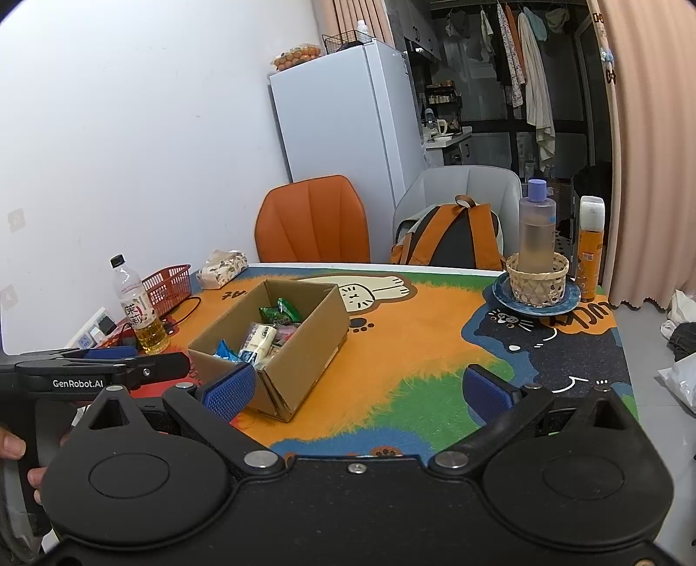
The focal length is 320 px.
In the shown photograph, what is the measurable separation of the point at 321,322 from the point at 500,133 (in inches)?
126.68

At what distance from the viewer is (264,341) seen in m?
0.488

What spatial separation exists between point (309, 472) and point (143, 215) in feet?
3.612

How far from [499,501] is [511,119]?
11.467 ft

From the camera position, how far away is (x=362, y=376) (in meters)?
0.460

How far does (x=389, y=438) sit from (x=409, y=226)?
811 millimetres

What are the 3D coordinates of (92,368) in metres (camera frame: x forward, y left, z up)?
(0.130, 0.144, -0.044)

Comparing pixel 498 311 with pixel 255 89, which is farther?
pixel 255 89

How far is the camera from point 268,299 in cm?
57.9

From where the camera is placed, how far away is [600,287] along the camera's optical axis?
515 millimetres

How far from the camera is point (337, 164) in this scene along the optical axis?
1336 millimetres

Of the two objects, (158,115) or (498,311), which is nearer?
(498,311)

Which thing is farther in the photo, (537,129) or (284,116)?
(537,129)

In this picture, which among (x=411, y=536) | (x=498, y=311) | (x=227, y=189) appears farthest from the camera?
(x=227, y=189)

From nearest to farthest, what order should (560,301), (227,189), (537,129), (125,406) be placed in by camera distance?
1. (125,406)
2. (560,301)
3. (227,189)
4. (537,129)

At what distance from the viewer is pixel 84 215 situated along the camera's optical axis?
0.680 meters

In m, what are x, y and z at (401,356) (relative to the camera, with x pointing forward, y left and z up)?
(0.483, -0.068, -0.105)

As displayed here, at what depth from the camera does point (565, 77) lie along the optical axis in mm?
2176

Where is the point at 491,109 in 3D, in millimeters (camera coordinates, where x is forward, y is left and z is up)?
(2763, -1374, 1816)

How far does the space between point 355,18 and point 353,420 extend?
6.122 ft

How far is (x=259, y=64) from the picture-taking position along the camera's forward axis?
120.3 centimetres

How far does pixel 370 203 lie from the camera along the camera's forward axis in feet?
4.490

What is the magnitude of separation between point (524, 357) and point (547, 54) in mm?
3309
